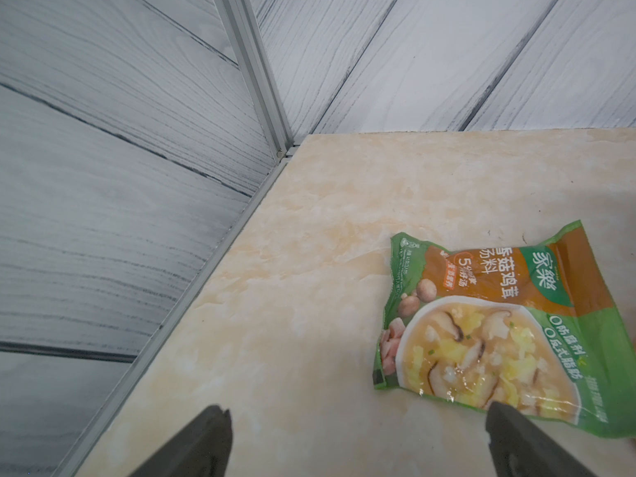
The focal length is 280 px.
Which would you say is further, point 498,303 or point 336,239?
point 336,239

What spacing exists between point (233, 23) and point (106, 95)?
6.84 inches

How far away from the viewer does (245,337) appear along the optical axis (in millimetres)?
226

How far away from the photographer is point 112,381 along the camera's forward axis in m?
0.284

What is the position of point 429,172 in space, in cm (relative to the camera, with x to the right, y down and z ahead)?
(13.2, -7.1, 31.4)

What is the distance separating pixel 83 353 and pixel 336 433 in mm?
238

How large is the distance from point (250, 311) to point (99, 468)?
0.127m

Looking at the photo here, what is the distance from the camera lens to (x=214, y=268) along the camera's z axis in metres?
0.299

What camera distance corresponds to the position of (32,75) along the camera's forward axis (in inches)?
9.27

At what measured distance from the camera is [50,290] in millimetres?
242

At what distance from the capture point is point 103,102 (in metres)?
0.272

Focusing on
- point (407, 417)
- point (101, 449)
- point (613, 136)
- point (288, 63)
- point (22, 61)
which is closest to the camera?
point (407, 417)

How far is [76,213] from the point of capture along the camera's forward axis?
0.845 ft

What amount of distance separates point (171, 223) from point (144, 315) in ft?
0.311

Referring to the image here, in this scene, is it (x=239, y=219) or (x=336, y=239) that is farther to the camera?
(x=239, y=219)

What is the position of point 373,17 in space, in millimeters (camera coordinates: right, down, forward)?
(67, -238, 329)

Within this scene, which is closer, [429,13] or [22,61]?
[22,61]

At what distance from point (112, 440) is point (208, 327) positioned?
0.283 feet

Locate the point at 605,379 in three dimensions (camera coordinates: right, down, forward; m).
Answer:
(0.156, 0.071, 0.128)

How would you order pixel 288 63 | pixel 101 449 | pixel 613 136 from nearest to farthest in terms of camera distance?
1. pixel 101 449
2. pixel 613 136
3. pixel 288 63

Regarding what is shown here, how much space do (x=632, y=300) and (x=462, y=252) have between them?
0.115 m

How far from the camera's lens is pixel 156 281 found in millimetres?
313

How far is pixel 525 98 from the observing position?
30.9cm
